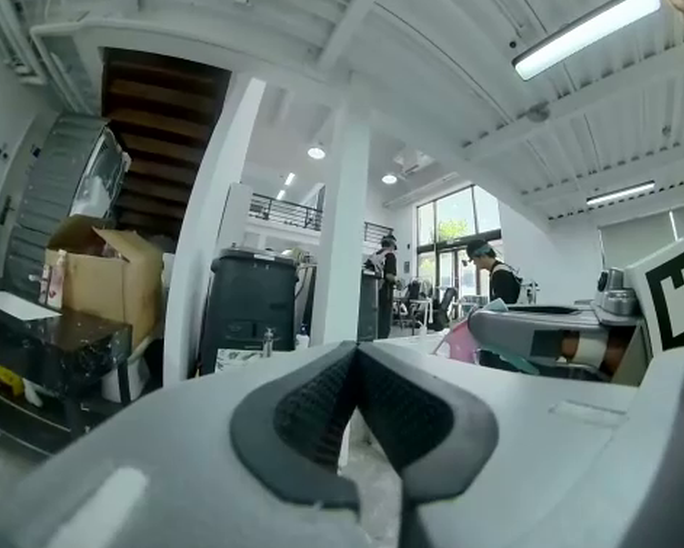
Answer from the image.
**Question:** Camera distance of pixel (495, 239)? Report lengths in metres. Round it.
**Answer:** Depth: 5.20 m.

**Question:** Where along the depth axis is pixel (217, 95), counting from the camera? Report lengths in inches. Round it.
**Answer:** It's 55 in away.

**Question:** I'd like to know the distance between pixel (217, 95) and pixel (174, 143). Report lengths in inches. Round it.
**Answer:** Best guess: 28 in.

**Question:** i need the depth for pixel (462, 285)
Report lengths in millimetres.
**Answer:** Estimated at 5857 mm.

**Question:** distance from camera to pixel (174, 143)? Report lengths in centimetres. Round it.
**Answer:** I'd say 167 cm.

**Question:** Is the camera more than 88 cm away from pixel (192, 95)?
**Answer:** Yes.

